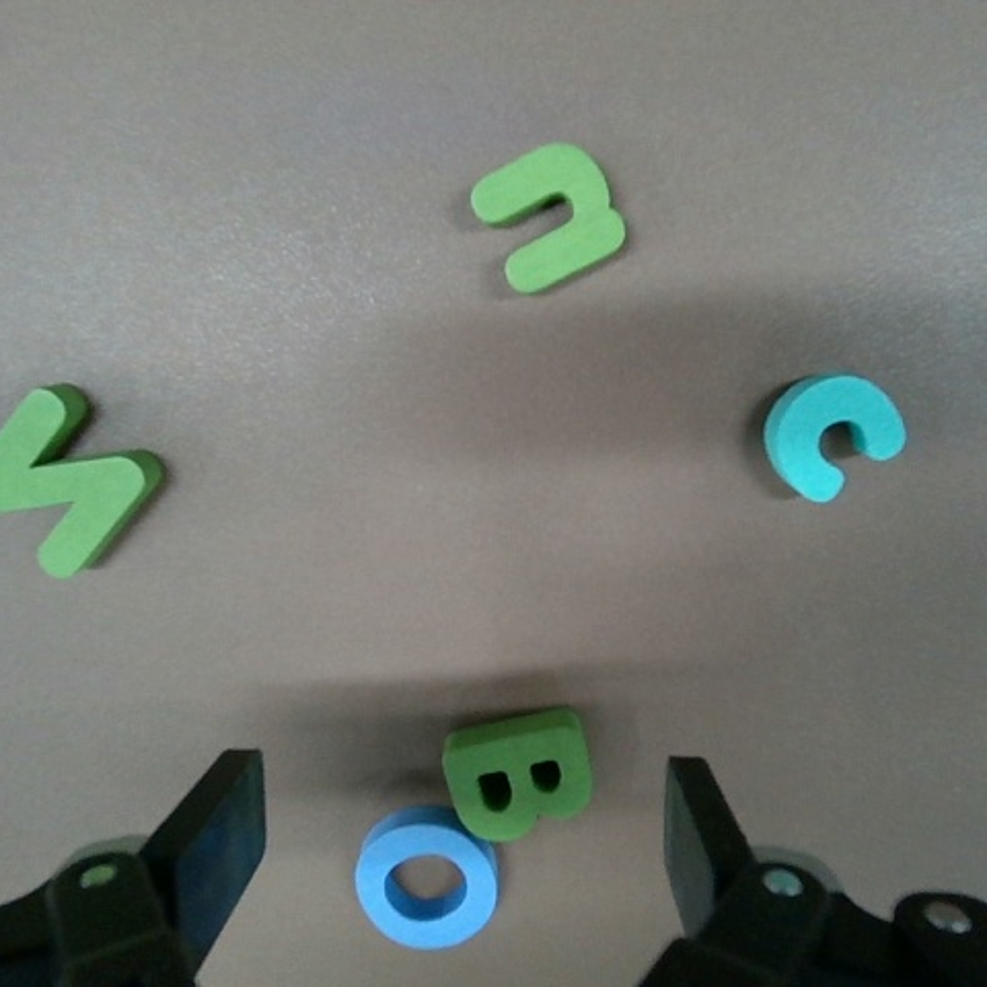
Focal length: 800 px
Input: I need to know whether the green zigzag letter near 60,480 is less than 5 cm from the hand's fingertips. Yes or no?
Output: no
